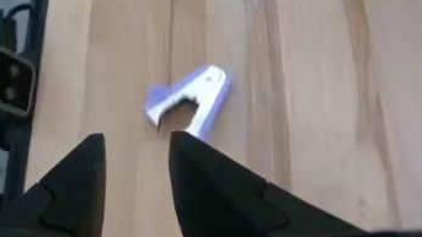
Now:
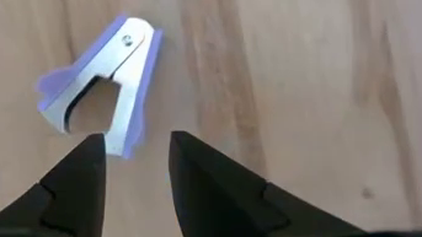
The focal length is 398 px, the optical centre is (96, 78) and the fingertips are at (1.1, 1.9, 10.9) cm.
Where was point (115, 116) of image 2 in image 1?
[191, 124]
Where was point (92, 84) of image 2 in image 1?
[181, 97]
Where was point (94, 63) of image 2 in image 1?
[184, 88]
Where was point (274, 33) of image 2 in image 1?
[306, 94]
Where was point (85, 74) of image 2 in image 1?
[177, 93]
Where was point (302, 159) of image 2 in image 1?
[317, 175]
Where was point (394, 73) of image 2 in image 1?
[384, 125]
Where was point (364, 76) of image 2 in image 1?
[363, 126]
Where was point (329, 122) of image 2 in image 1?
[338, 154]
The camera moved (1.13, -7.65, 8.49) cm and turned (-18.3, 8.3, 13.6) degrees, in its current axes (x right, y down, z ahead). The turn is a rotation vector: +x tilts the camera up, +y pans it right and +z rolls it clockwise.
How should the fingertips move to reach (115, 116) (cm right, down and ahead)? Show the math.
In image 1: (191, 124)
Lens distortion: small
Corrected for the turn = (191, 124) rotated by (18.3, -8.3, -13.6) degrees = (126, -20)
Parallax in y = -20 − 116 = -136 px
Pixels from centre = -20 − 78 = -98 px
Depth = (focal length × move down − pixels from centre × move ahead) ÷ parallax = (398 × (-7.65) − (-98) × 8.49) ÷ (-136) = (-3044.7 − (-832.02)) ÷ (-136) = -2212.68 ÷ (-136) = 16.3 cm
Right of the camera = (x − centre x) × depth ÷ focal length = (115 − 96) × 16.3 ÷ 398 = 0.8 cm
Down from the camera = (y − centre y) × depth ÷ focal length = (116 − 78) × 16.3 ÷ 398 = 1.6 cm
From the fingertips = (right, down, depth) − fingertips = (0.8, 1.6, 16.3) − (1.1, 1.9, 10.9) = (-0.3, -0.3, 5.4) cm
Is that point where the fingertips would close? no
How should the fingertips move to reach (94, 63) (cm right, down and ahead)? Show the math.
In image 1: (184, 88)
Lens distortion: small
Corrected for the turn = (184, 88) rotated by (18.3, -8.3, -13.6) degrees = (112, -56)
Parallax in y = -56 − 63 = -119 px
Pixels from centre = -56 − 78 = -134 px
Depth = (focal length × move down − pixels from centre × move ahead) ÷ parallax = (398 × (-7.65) − (-134) × 8.49) ÷ (-119) = (-3044.7 − (-1137.66)) ÷ (-119) = -1907.04 ÷ (-119) = 16.0 cm
Right of the camera = (x − centre x) × depth ÷ focal length = (94 − 96) × 16.0 ÷ 398 = -0.1 cm
Down from the camera = (y − centre y) × depth ÷ focal length = (63 − 78) × 16.0 ÷ 398 = -0.6 cm
From the fingertips = (right, down, depth) − fingertips = (-0.1, -0.6, 16.0) − (1.1, 1.9, 10.9) = (-1.2, -2.5, 5.1) cm
Is that point where the fingertips would close? no
